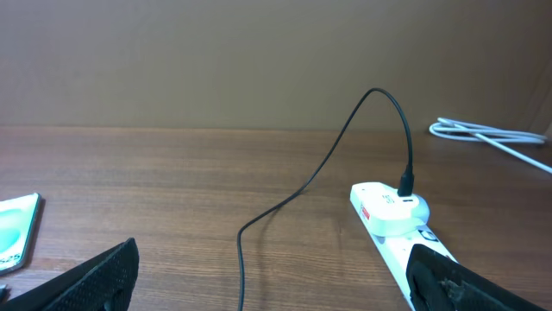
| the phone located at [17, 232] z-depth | 13.1 in. |
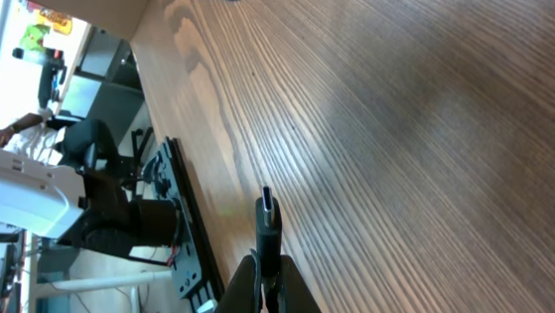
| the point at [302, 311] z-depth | 2.4 in. |
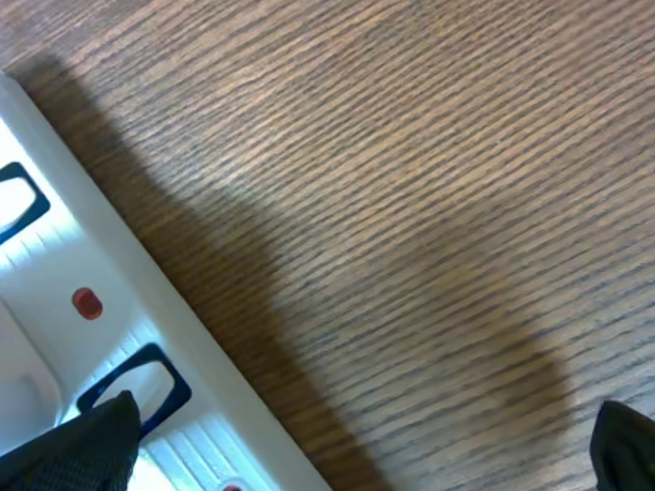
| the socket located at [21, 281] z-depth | 4.5 in. |
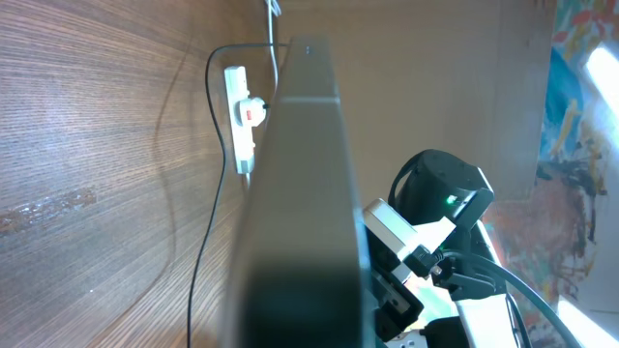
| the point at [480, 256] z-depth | 12.1 in. |
